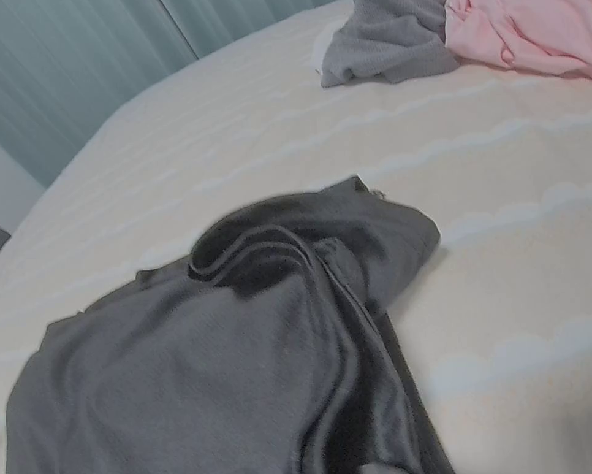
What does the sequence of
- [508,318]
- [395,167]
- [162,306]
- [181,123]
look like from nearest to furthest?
1. [508,318]
2. [162,306]
3. [395,167]
4. [181,123]

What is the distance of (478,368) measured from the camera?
0.363 ft

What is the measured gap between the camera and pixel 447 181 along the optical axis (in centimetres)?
18.9

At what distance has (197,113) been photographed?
21.22 inches

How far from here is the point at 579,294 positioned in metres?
0.11

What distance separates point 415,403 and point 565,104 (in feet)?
0.84

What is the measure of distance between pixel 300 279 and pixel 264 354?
0.04 meters

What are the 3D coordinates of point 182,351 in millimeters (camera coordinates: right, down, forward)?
(-64, 61, 163)

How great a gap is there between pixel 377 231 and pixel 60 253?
456 millimetres

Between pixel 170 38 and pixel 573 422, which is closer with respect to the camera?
pixel 573 422

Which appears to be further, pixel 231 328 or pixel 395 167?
pixel 395 167

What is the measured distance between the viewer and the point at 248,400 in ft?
0.45

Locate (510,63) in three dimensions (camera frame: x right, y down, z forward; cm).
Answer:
(19.5, -17.1, 25.4)

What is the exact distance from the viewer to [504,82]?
0.25 m

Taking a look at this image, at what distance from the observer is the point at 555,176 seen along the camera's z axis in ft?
0.52

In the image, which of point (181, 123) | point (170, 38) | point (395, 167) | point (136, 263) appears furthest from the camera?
point (170, 38)

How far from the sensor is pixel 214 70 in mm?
806

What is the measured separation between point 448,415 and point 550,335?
56mm

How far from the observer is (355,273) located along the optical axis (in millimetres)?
153

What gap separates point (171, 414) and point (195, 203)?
0.672 feet

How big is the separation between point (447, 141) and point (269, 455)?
0.745 feet

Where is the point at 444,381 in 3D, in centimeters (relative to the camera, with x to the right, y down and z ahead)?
(6.1, 5.6, 11.3)

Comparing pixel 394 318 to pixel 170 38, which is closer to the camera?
pixel 394 318
